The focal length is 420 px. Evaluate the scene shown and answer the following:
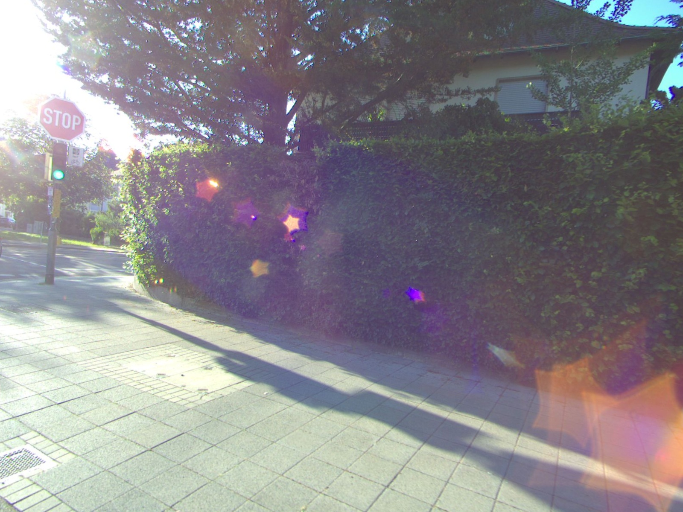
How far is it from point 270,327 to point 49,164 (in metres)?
34.4

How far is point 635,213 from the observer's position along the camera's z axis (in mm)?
4272

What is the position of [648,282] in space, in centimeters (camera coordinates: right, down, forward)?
(313, 26, 435)

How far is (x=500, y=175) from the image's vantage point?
5041 mm

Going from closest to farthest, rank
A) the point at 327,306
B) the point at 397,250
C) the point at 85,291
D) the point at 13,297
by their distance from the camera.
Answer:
the point at 397,250 → the point at 327,306 → the point at 13,297 → the point at 85,291

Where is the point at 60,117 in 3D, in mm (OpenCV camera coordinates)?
(-6238, -2971, 9323)

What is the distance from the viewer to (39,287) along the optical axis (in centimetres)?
900

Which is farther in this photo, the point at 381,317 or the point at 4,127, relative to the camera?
the point at 4,127

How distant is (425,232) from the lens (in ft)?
17.8

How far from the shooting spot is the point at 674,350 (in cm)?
416

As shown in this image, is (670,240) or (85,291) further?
(85,291)

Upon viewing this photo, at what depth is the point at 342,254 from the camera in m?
6.01

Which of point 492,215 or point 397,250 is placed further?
point 397,250

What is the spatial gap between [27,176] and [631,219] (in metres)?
34.9

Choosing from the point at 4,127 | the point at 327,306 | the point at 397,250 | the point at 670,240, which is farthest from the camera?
the point at 4,127

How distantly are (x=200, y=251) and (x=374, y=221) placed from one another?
3472mm

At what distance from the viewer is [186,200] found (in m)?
7.37

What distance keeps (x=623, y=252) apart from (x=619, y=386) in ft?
4.51

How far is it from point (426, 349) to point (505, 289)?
128 centimetres

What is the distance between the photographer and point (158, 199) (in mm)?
7970

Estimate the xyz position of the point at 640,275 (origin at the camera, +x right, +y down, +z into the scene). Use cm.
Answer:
(300, 19, 428)

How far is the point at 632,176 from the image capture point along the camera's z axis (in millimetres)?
4341

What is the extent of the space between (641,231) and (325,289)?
3.84 metres
